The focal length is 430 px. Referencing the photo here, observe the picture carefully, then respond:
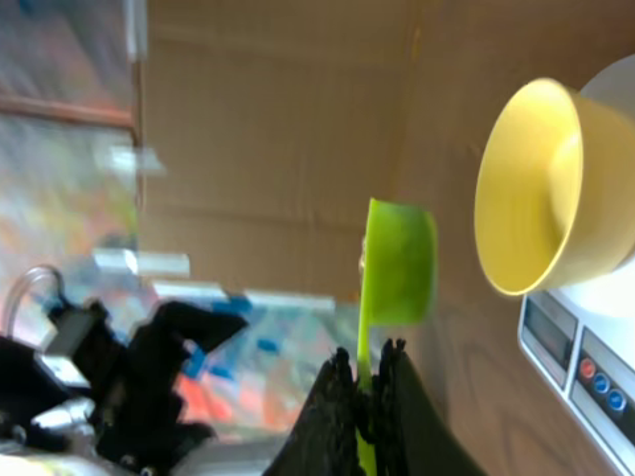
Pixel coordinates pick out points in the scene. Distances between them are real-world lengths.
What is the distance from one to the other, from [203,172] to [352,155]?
35.0cm

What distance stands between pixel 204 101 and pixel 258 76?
0.133 metres

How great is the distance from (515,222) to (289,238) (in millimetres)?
821

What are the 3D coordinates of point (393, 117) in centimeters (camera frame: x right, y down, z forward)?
(17.6, -27.7, 97.0)

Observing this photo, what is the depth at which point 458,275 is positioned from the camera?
0.530 meters

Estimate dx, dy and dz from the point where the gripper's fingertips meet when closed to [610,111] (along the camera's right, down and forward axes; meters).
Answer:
(0.137, -0.097, 0.104)

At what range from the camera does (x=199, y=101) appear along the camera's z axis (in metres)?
0.971

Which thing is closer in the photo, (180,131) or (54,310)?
(54,310)

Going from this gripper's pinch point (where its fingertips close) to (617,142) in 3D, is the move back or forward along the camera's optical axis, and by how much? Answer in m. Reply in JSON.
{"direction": "forward", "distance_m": 0.090}

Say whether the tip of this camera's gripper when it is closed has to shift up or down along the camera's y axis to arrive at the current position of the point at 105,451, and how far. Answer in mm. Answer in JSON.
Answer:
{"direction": "down", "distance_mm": 118}

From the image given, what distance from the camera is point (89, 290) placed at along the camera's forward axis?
1.130 m

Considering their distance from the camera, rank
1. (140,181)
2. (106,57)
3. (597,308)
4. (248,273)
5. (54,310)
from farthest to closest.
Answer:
(248,273)
(140,181)
(106,57)
(54,310)
(597,308)

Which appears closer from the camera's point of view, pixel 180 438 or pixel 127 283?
pixel 180 438

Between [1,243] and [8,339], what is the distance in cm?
88.7

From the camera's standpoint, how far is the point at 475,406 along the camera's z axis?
1.445ft

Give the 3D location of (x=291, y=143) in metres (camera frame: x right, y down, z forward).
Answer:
(-0.057, -0.218, 0.996)

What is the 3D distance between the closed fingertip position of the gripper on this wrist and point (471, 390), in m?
0.417

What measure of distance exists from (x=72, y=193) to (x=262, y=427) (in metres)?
0.805

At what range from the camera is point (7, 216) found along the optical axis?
3.521ft

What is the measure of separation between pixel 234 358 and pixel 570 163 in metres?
1.084

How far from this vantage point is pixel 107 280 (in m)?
1.121

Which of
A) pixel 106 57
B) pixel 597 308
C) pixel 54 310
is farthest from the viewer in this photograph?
pixel 106 57

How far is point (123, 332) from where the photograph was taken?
116.5 centimetres

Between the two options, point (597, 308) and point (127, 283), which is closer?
point (597, 308)

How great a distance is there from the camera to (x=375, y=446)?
6.4cm

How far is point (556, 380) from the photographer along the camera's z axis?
11.15 inches

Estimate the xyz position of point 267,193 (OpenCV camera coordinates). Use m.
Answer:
(-0.115, -0.105, 1.036)
